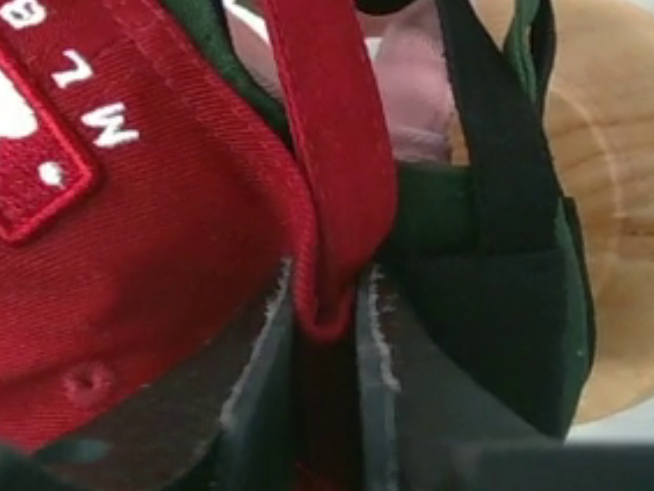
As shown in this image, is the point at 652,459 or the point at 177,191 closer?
the point at 652,459

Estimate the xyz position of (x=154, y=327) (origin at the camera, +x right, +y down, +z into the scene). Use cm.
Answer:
(-2.7, 1.3, 14.4)

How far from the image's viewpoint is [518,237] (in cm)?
15.0

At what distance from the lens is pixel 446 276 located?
0.481ft

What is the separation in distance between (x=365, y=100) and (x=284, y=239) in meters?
0.025

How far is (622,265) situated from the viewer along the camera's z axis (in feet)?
0.934

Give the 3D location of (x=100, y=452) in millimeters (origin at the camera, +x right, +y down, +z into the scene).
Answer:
(-18, 17, 75)

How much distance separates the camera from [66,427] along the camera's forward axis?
0.147m

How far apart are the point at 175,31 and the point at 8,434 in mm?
68

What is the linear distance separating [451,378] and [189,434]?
0.029m

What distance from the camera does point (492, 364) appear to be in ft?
0.497

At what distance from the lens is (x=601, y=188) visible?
28.6cm

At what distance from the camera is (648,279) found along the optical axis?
28.0cm

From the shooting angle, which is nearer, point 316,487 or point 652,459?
point 652,459

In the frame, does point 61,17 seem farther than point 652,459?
Yes

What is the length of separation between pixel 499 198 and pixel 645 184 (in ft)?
0.484

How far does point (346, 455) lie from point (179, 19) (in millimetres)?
71

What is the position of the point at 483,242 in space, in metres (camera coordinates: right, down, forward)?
(0.026, -0.001, 0.149)

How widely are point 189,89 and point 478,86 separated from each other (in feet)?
0.160

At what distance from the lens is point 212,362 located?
4.00 inches

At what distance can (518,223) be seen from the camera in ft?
0.493
